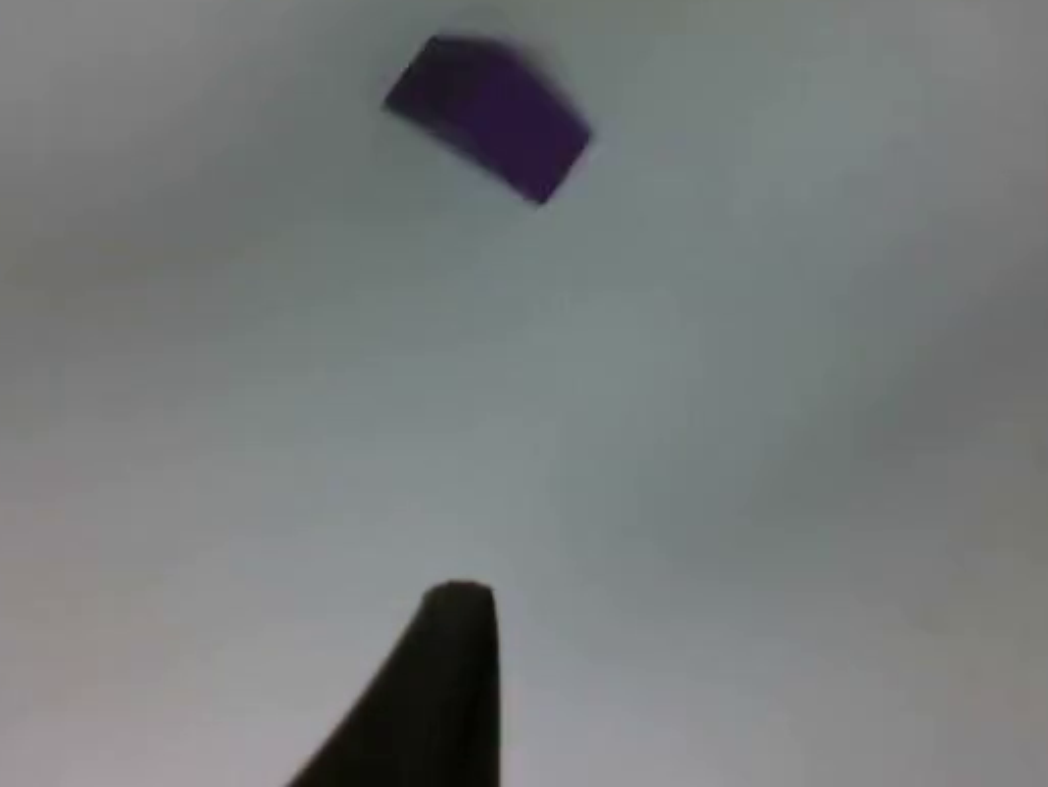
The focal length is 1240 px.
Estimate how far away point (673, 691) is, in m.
0.324
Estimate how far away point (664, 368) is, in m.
0.347
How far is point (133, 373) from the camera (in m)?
0.352
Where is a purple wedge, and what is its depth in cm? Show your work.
Location: (491, 117)
Edge pixels: (416, 56), (577, 160)
Size in pixels = sqrt((577 - 416)^2 + (160 - 56)^2) = 192 px
Physical size: about 5.8 cm
Depth = focal length * physical size / size in pixels = 1240 * 5.8 / 192 = 37.5 cm
